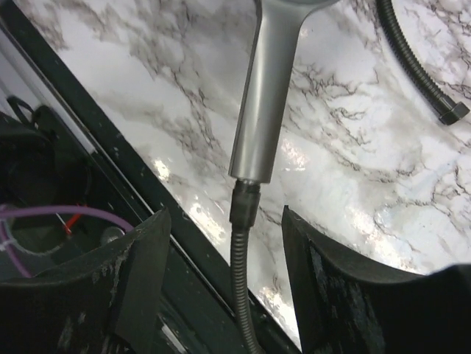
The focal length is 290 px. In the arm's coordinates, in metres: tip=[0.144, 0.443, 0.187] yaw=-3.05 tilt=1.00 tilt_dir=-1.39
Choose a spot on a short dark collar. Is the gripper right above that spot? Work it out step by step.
Short dark collar: pixel (244, 203)
Spot straight below the gripper: (240, 215)
Gap right in the picture ≈ 0.004 m
Gap up in the picture ≈ 0.009 m
Picture right, in the arm's axes = (cos(yaw), sin(yaw)) = (cos(-3.05), sin(-3.05)) = (-0.996, -0.091)
Picture up, in the arm's axes = (-sin(yaw), cos(yaw)) = (0.091, -0.996)
Move = gap right × picture right + gap up × picture up = 0.004 × (-0.996, -0.091) + 0.009 × (0.091, -0.996) = (-0.003, -0.009) m
New position = tip + move = (0.144, 0.443) + (-0.003, -0.009) = (0.141, 0.434) m
Distance to move = √((-0.003)² + (-0.009)²) = 0.009 m
Lined up (within 0.02 m)? 0.009 < 0.02, so yes
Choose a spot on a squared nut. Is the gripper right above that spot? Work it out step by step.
Squared nut: pixel (450, 112)
Spot straight below the gripper: (240, 215)
Gap right in the picture ≈ 0.197 m
Gap up in the picture ≈ 0.095 m
Picture right, in the arm's axes = (cos(yaw), sin(yaw)) = (cos(-3.05), sin(-3.05)) = (-0.996, -0.091)
Picture up, in the arm's axes = (-sin(yaw), cos(yaw)) = (0.091, -0.996)
Move = gap right × picture right + gap up × picture up = 0.197 × (-0.996, -0.091) + 0.095 × (0.091, -0.996) = (-0.188, -0.113) m
New position = tip + move = (0.144, 0.443) + (-0.188, -0.113) = (-0.044, 0.330) m
Distance to move = √((-0.188)² + (-0.113)²) = 0.219 m
Lined up (within 0.02 m)? 0.219 ≥ 0.02, so no
